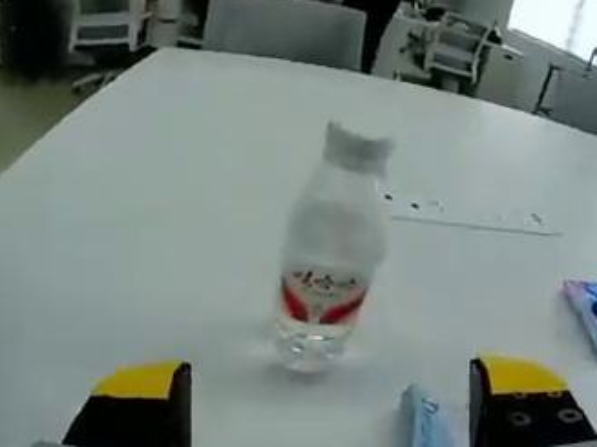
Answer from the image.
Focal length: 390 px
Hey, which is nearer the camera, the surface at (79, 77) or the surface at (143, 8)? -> the surface at (143, 8)
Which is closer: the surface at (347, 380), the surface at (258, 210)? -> the surface at (347, 380)
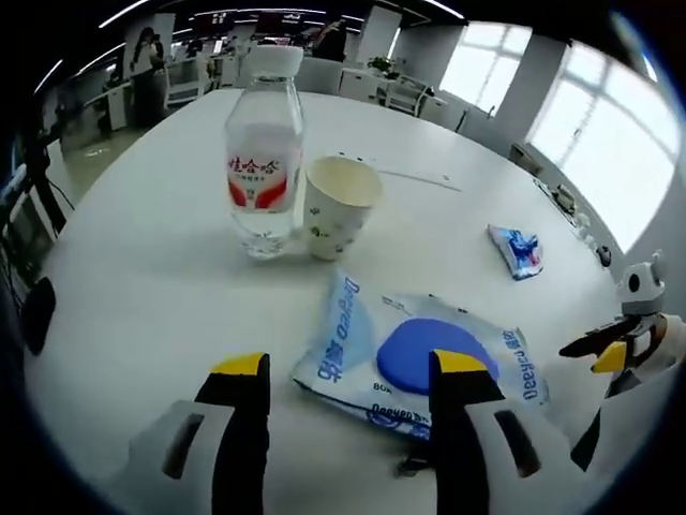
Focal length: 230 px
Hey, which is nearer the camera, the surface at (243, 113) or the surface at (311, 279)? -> the surface at (243, 113)
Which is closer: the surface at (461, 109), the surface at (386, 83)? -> the surface at (386, 83)
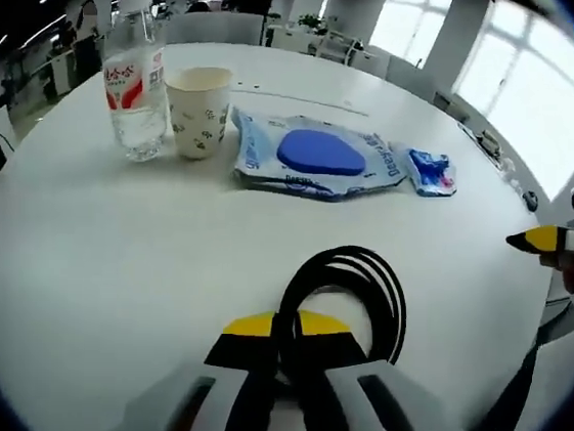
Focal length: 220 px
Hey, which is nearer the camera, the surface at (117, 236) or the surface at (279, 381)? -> the surface at (279, 381)
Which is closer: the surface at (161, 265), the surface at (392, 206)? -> the surface at (161, 265)
